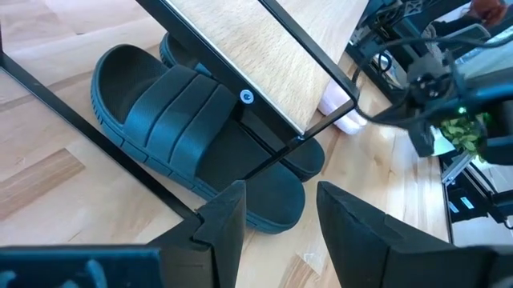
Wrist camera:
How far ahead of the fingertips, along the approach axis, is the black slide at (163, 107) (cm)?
12.2cm

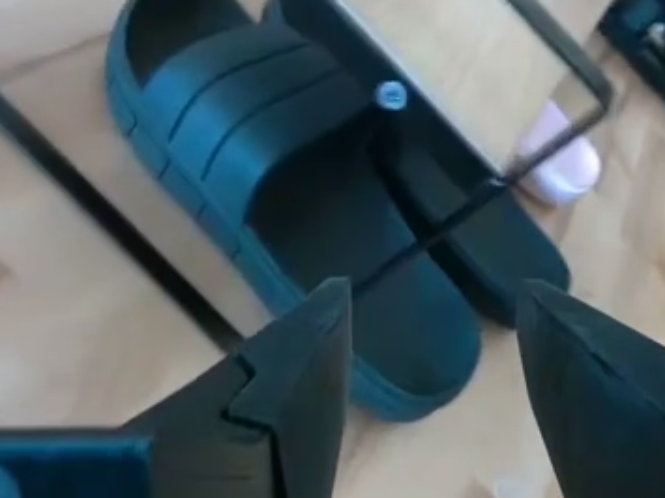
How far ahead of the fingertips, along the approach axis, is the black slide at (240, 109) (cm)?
15.6cm

